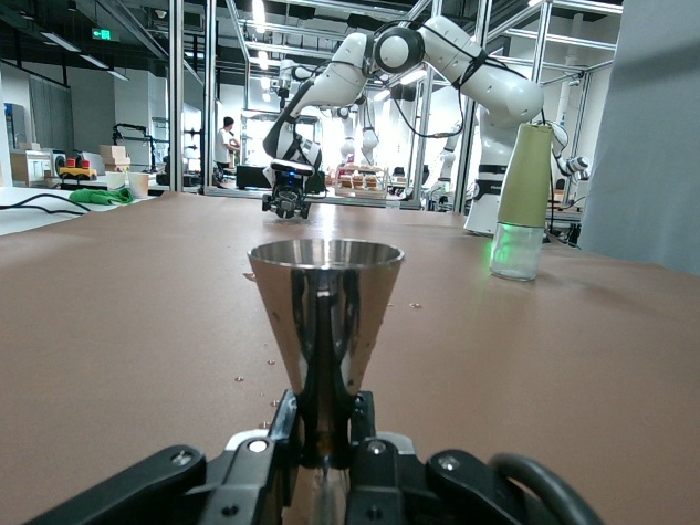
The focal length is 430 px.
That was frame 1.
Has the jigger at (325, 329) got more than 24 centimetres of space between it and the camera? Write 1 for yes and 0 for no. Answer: 0
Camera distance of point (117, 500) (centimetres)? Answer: 9.5 centimetres.
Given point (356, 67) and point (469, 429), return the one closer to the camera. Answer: Point (469, 429).
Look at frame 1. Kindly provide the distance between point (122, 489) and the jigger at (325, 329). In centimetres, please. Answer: 6.1 centimetres.
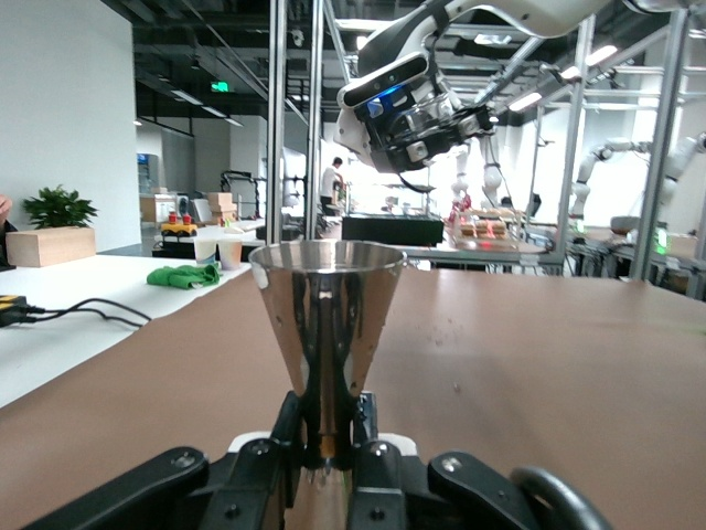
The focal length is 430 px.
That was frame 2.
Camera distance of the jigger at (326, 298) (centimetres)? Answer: 11.6 centimetres.
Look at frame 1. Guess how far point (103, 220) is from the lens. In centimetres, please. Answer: 92.0 centimetres.
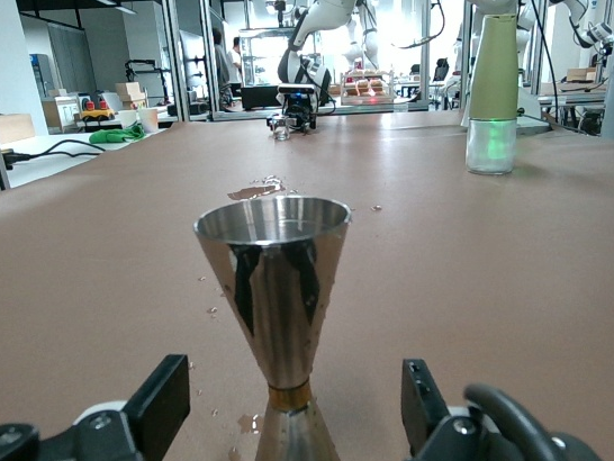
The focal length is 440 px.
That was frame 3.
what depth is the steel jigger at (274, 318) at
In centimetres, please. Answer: 12.5 centimetres.
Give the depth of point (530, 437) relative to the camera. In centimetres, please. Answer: 9.8 centimetres.
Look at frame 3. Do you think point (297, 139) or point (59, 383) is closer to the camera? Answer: Point (59, 383).
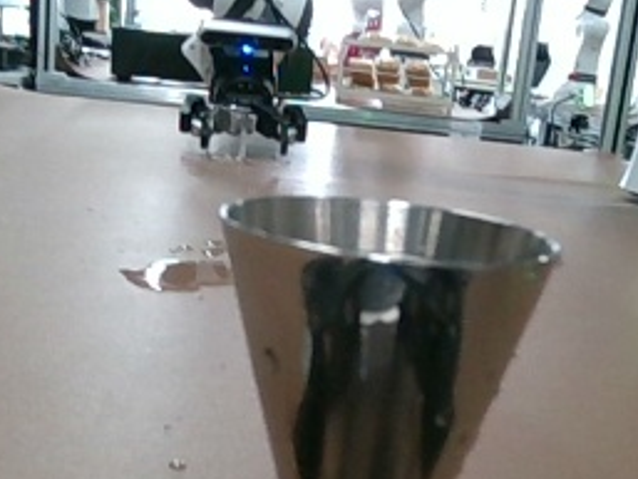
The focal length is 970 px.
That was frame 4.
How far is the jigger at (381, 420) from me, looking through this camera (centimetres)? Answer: 12.9 centimetres.
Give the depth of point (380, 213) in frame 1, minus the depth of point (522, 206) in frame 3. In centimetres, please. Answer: 100.9 centimetres.
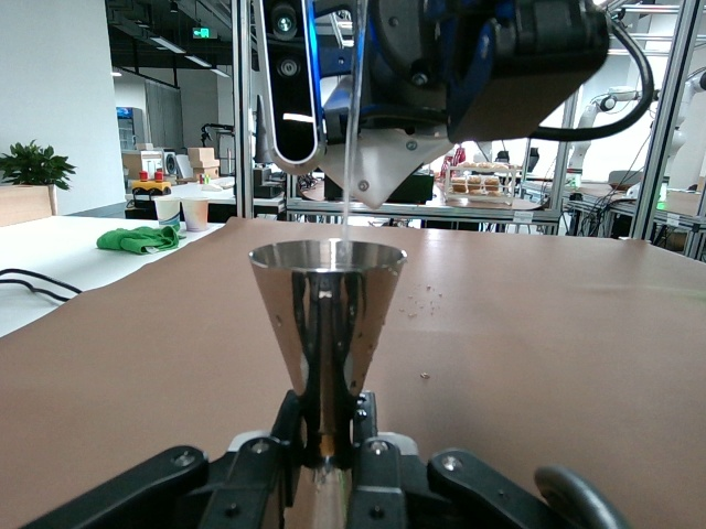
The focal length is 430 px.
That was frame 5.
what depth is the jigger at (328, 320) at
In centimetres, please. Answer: 12.0 centimetres.
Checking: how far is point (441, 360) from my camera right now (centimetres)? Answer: 47.2 centimetres.
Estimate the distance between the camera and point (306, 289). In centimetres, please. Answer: 11.7 centimetres.
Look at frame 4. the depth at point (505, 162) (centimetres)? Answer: 143.5 centimetres.
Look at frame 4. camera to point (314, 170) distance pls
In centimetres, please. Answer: 110.5 centimetres.
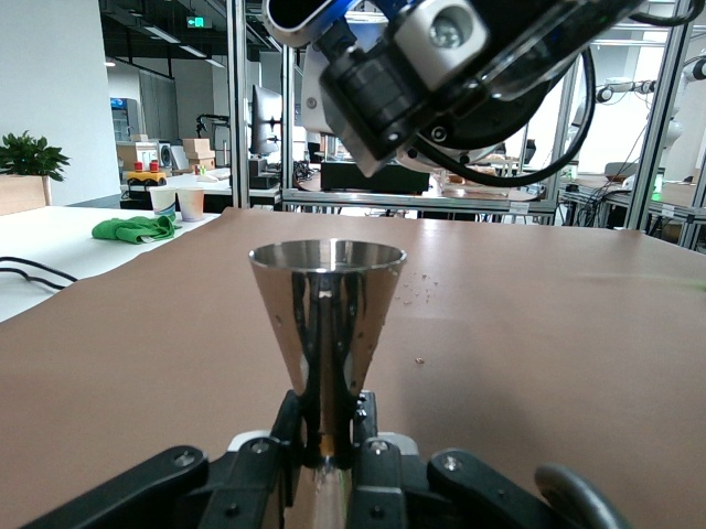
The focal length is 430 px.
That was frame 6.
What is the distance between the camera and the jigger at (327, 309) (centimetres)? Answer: 11.9 centimetres.
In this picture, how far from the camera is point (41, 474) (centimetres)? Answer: 27.4 centimetres.
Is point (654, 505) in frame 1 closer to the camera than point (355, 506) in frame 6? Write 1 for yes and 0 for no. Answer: 0
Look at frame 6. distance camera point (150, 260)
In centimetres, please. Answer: 75.2 centimetres.
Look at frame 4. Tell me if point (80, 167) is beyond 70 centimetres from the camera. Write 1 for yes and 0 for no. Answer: 1
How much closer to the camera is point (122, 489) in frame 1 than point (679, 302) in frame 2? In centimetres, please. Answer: 94.5 centimetres.
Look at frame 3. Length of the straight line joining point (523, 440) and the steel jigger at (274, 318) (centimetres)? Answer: 6.8 centimetres.
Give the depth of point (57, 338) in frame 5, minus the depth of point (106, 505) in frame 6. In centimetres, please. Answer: 39.2 centimetres.
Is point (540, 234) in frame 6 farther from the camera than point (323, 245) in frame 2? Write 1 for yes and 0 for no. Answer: 1
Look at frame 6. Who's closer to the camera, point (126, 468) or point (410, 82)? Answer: Point (410, 82).
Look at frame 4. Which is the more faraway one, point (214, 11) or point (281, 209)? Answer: Point (214, 11).
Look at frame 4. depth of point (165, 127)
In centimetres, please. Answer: 138.8 centimetres.
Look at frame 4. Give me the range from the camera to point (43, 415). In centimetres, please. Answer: 35.3 centimetres.
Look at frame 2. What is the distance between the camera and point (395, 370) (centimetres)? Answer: 56.6 centimetres.
